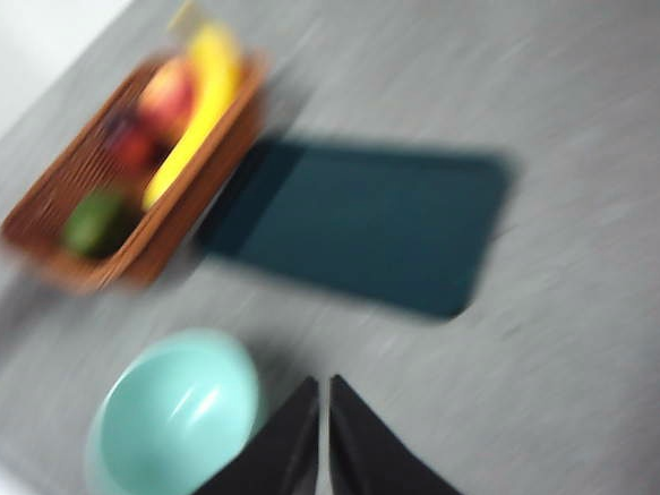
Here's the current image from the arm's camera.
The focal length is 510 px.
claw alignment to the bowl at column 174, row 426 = left 11 centimeters, then down 18 centimeters
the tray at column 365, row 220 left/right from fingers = right 4 centimeters
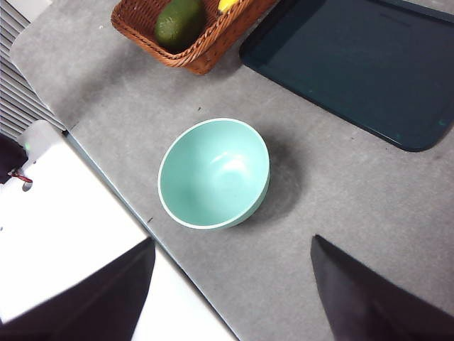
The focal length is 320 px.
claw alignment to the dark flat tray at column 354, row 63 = right 14 centimeters, then up 5 centimeters
